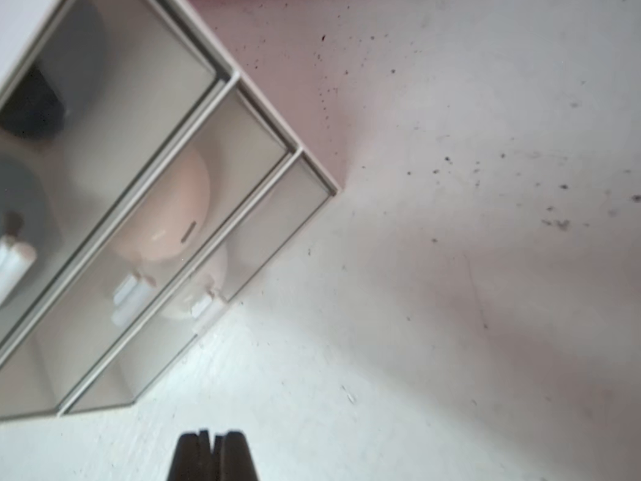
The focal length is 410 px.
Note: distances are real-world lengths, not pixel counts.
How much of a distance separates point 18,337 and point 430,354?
148 mm

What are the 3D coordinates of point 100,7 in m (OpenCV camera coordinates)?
(-0.044, -0.044, 0.074)

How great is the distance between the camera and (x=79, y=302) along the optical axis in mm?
125

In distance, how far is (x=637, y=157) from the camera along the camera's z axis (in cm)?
16.8

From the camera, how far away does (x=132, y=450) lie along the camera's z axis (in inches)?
8.07

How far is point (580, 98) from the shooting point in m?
0.177

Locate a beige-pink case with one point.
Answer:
(166, 206)

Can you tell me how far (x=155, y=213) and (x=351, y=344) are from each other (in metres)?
0.098

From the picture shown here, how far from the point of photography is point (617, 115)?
6.78 inches

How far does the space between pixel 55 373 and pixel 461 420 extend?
0.151 metres

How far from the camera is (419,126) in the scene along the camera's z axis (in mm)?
193

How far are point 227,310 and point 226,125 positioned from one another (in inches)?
4.17

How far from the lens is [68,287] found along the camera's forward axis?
0.117 metres

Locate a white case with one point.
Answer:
[211,268]

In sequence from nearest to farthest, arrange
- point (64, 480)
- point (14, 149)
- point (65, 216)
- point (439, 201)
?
point (14, 149)
point (65, 216)
point (439, 201)
point (64, 480)

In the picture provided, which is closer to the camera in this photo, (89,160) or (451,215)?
(89,160)

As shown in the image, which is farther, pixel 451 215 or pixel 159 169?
pixel 451 215

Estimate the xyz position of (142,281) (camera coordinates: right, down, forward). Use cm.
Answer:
(-6.2, 1.4, 13.5)

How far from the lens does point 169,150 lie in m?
0.109
